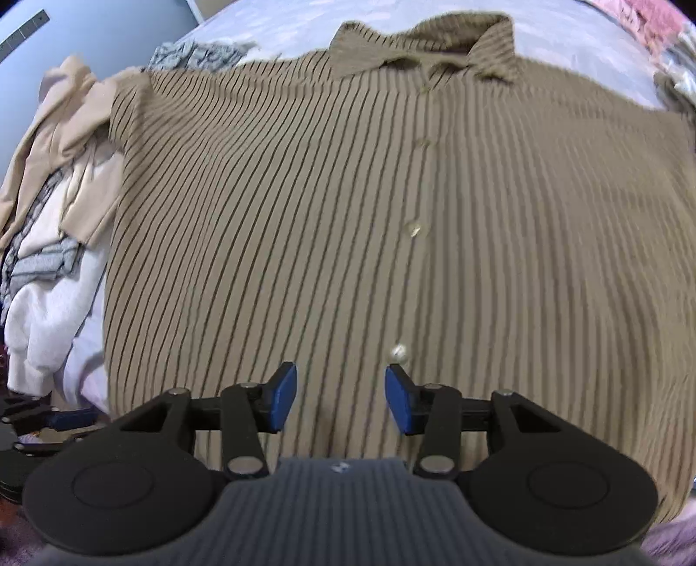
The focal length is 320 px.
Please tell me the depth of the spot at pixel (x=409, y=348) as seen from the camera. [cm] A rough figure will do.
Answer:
20 cm
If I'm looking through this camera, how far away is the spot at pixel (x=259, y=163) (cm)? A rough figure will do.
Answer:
30 cm
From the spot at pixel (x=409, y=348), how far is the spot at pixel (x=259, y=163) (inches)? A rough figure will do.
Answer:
9 in
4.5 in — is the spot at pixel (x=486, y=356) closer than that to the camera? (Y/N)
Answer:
N
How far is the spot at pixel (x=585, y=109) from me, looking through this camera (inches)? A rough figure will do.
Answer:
11 in
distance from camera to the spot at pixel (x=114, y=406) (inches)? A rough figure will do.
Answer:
9 in
